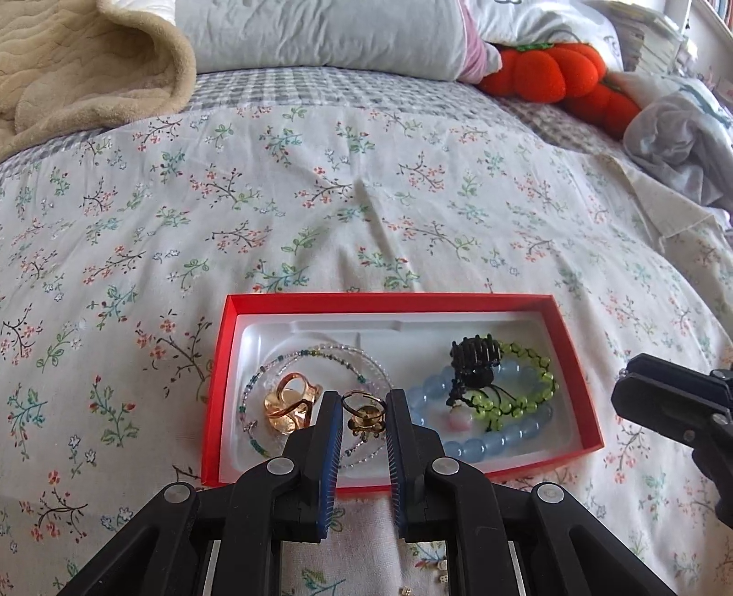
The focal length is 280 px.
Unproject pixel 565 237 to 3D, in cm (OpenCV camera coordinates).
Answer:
(21.6, -7.8, 31.8)

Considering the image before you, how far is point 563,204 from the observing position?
379mm

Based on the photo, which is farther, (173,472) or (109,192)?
(109,192)

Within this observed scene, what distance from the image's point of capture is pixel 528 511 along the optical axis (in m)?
0.06

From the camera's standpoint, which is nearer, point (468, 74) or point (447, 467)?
point (447, 467)

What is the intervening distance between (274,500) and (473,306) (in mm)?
141

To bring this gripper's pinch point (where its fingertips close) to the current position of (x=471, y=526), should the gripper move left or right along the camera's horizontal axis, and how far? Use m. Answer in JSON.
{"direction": "right", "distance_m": 0.022}

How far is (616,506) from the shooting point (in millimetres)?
149

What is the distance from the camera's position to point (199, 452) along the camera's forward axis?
0.510ft

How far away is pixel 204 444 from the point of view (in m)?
0.12

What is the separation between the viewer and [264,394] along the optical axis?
14.7 centimetres

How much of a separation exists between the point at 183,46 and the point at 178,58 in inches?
0.80

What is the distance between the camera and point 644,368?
0.360 feet

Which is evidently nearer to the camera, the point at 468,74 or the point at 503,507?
the point at 503,507

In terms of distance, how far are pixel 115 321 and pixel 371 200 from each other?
24.7cm

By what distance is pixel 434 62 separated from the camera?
20.39 inches

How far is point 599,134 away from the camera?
0.54 metres

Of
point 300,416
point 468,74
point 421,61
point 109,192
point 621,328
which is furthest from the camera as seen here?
point 468,74

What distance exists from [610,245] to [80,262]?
560mm

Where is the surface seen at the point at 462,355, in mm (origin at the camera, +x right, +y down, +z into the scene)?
(42, 21, 144)

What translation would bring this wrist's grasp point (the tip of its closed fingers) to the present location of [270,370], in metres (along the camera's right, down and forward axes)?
(-0.047, -0.005, 0.026)

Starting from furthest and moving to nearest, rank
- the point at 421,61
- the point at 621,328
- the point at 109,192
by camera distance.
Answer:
the point at 421,61, the point at 109,192, the point at 621,328

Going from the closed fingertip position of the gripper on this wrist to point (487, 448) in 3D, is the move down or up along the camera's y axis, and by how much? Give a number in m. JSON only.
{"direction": "down", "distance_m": 0.028}

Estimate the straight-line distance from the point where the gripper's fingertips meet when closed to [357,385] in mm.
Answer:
28

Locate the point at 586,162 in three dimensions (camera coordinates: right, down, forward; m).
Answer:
(0.350, -0.234, 0.421)

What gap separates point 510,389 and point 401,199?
23.0cm

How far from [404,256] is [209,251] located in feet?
0.52
